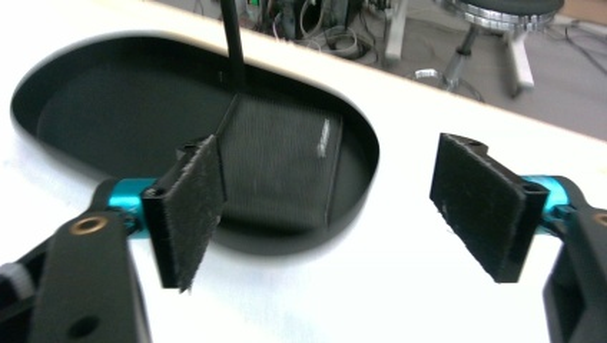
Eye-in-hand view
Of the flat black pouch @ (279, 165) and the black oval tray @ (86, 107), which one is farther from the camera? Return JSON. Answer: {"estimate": "black oval tray"}
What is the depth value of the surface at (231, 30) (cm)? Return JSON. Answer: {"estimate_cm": 24.4}
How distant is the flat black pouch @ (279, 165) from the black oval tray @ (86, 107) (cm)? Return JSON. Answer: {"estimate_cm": 18.7}
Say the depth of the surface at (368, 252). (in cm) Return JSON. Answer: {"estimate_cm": 20.8}
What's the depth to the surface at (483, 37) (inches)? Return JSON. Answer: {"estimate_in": 64.2}
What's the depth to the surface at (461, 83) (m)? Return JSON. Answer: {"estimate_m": 1.277}
